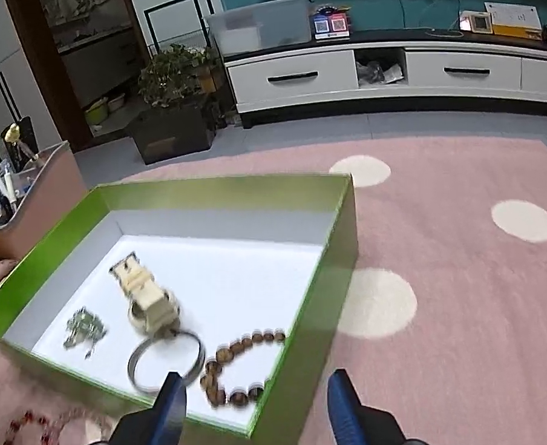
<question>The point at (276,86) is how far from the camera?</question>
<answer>1732 mm</answer>
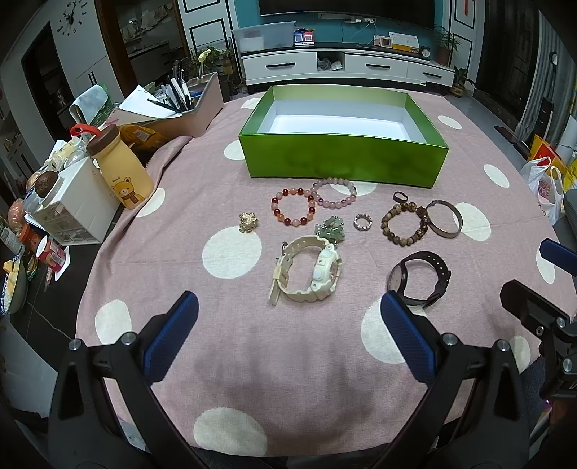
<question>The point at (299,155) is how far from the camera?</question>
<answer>276 mm</answer>
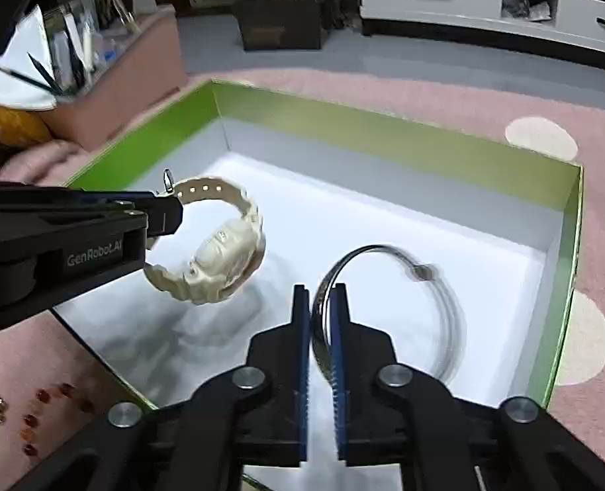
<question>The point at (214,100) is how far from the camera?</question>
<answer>312 mm</answer>
